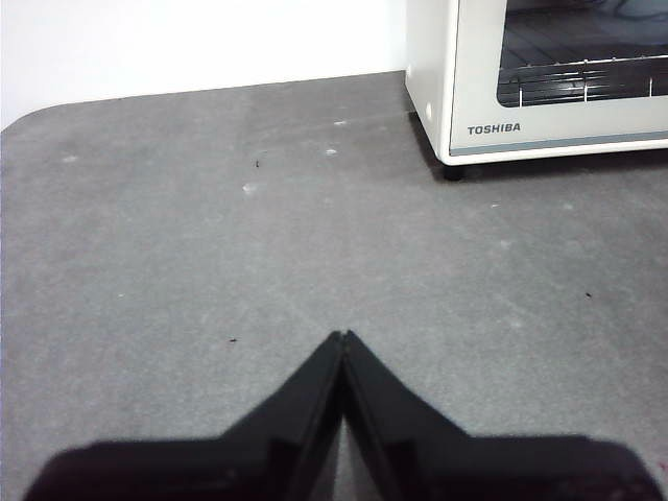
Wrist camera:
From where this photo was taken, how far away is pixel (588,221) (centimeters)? Somewhere near 35.1 cm.
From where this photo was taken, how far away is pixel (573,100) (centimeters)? Somewhere near 35.9 cm.
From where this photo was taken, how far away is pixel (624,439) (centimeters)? Somewhere near 21.3 cm.
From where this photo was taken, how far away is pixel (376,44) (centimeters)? Somewhere near 66.7 cm.
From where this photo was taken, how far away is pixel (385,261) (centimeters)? Somewhere near 33.1 cm.
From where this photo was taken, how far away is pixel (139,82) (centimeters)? Somewhere near 67.3 cm.
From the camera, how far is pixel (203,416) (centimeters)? 23.9 cm or so.
